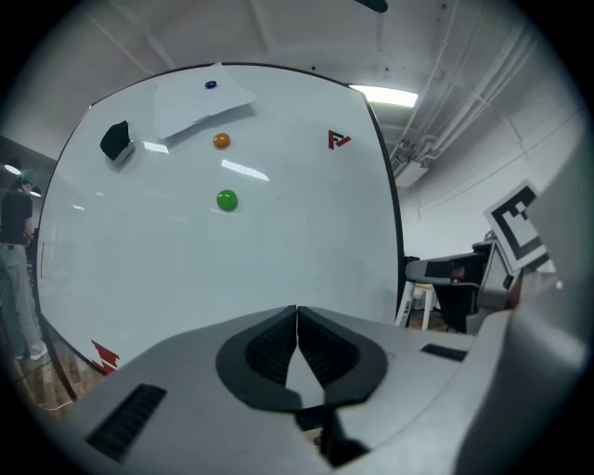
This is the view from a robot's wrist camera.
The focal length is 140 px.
> what depth is the surface at (326, 251) at
Use millimeters.
228 mm
> Could you estimate how far the surface at (393, 160) is from the camera? Use millimeters.
2438 mm
> In three-dimensional space, how far apart are the surface at (319, 313) and the surface at (326, 251)? Use millimeters.
141 mm
> Measured from the camera, is the surface at (319, 313) farther than the surface at (378, 158)?
nope
